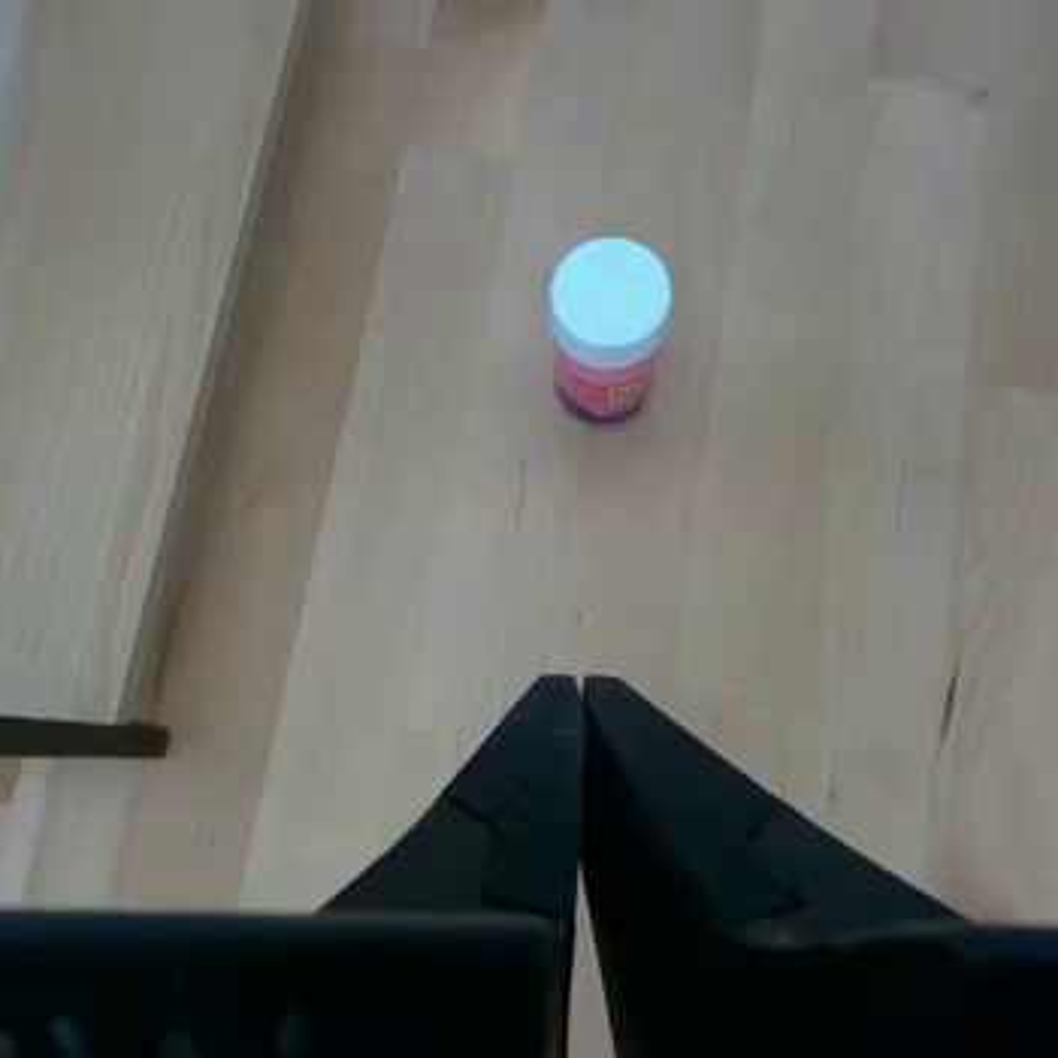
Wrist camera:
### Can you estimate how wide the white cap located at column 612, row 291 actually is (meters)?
Approximately 0.038 m.

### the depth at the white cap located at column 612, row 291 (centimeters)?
It's roughly 31.6 cm from the lens.

